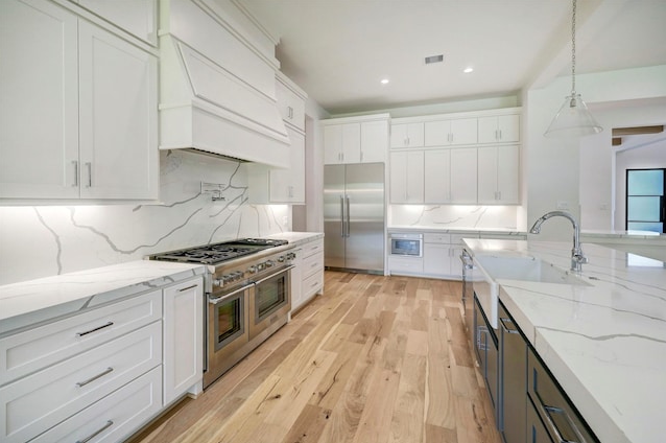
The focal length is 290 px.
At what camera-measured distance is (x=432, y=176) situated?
5129 millimetres

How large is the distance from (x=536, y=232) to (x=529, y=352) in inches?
42.8

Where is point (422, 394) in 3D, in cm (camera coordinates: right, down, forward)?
(61, 118, 199)

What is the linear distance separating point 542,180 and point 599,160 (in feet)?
7.51

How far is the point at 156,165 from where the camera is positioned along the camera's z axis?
1974 mm

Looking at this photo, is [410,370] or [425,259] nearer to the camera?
[410,370]

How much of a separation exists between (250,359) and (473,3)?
3702 millimetres

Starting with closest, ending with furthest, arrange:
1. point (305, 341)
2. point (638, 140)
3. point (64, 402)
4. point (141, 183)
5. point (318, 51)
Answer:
point (64, 402)
point (141, 183)
point (305, 341)
point (318, 51)
point (638, 140)

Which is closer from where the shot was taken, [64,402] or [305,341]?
[64,402]

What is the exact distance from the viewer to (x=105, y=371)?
1387mm

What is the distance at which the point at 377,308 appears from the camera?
11.8ft

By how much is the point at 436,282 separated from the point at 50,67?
16.1 feet

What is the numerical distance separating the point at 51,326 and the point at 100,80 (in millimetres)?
1306

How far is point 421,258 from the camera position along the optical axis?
5.04m

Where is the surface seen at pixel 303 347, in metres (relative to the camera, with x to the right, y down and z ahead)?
(-0.27, 1.14, 2.64)

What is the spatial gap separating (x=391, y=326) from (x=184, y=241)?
2.19m

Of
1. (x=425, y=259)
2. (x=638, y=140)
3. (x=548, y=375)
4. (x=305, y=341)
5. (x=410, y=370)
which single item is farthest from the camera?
(x=638, y=140)

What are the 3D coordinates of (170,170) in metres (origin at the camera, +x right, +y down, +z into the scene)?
(-1.29, -0.40, 2.33)

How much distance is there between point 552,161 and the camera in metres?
4.12

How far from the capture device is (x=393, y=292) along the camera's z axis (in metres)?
4.28

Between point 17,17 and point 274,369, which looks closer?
point 17,17

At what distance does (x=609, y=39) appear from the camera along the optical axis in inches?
125

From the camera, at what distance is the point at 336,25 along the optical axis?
3.00 meters
